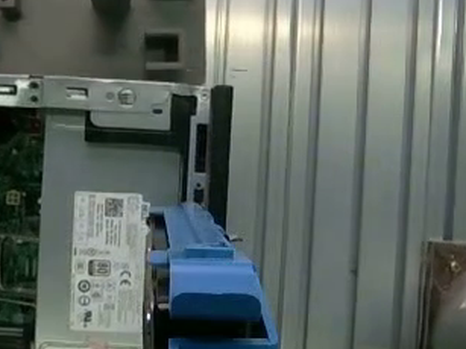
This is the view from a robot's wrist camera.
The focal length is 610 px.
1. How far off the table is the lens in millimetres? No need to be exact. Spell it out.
Four hundred ninety-seven millimetres.
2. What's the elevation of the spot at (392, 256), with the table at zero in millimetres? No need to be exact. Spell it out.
Zero millimetres.
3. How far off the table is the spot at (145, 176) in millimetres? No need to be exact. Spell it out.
One hundred sixty-one millimetres.
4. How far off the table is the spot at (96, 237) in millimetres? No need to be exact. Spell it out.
One hundred sixty-one millimetres.
